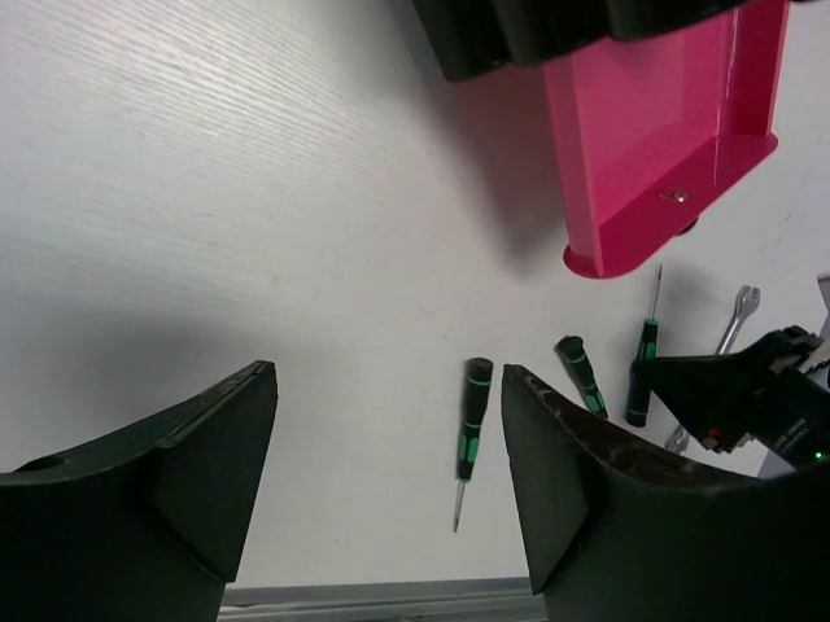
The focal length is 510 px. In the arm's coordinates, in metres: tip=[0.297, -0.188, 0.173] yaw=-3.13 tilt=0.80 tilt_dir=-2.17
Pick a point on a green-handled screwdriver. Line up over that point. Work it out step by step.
Green-handled screwdriver: at (480, 368)
Going straight down, the gripper lands at: (253, 282)
Gap right in the image: about 0.149 m
Gap up in the image: about -0.074 m
Image right, in the arm's axes = (cos(yaw), sin(yaw)) = (cos(-3.13), sin(-3.13)) = (-1.000, -0.012)
Image up, in the arm's axes = (-sin(yaw), cos(yaw)) = (0.012, -1.000)
Move = gap right * image right + gap up * image up = 0.149 * (-1.000, -0.012) + (-0.074) * (0.012, -1.000) = (-0.150, 0.072) m
Target = tip + move = (0.297, -0.188) + (-0.150, 0.072) = (0.147, -0.116) m
Length of the move = sqrt((-0.150)^2 + 0.072^2) = 0.166 m
Lined up before the move (within 0.02 m)? 0.166 >= 0.02, so no
